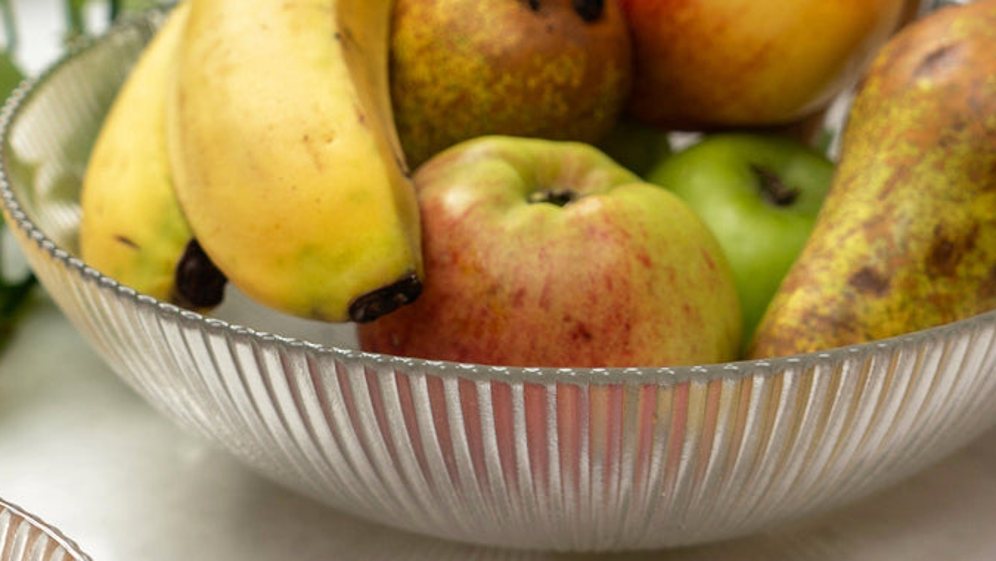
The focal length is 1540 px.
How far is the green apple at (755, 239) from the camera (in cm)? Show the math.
Endpoints: (653, 169), (749, 342)
Real size ≈ 5.1 cm
Size in the image = √((749 - 653)² + (342 - 169)²) = 198 px
Distance = focal length × real size / size in the image = 1540 × 5.1 / 198 = 39.7 cm
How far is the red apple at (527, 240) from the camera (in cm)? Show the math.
Endpoints: (359, 328), (737, 357)
Real size ≈ 7.8 cm
Size in the image = √((737 - 359)² + (357 - 328)²) = 379 px
Distance = focal length × real size / size in the image = 1540 × 7.8 / 379 = 31.7 cm
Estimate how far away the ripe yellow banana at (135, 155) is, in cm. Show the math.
Endpoints: (175, 7), (215, 307)
Real size ≈ 7.0 cm
Size in the image = √((215 - 175)² + (307 - 7)²) = 303 px
Distance = focal length × real size / size in the image = 1540 × 7.0 / 303 = 35.6 cm
